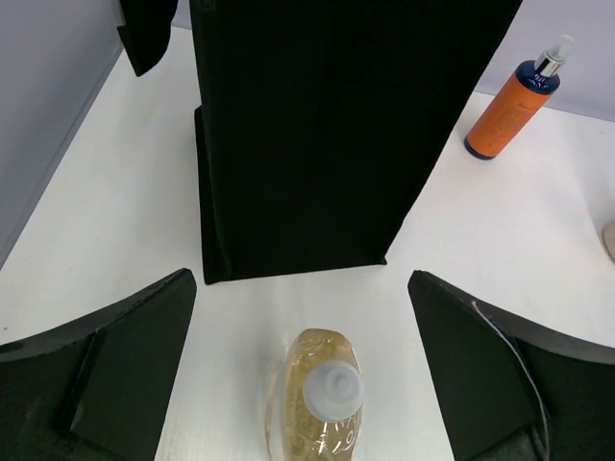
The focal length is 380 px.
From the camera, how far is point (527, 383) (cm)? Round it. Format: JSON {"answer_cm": 7}
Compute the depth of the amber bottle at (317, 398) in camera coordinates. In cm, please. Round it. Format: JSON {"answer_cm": 20}
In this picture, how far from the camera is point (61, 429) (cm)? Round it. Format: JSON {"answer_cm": 7}
